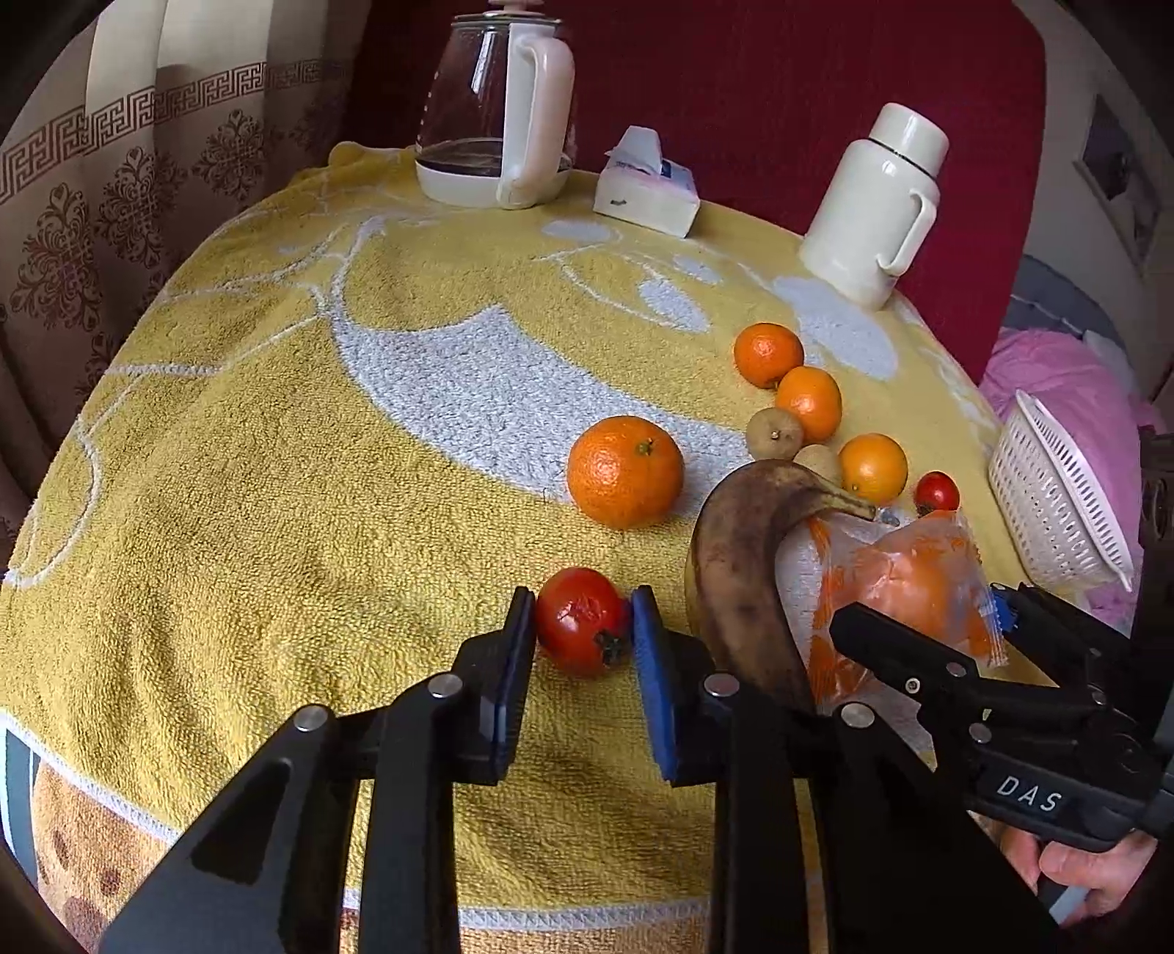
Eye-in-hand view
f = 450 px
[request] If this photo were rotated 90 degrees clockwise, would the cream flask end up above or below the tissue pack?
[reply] Below.
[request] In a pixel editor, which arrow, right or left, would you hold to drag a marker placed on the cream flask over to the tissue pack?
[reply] Left.
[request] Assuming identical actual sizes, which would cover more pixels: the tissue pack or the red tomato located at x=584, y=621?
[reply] The red tomato.
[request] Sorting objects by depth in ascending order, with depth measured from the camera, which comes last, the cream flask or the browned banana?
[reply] The cream flask.
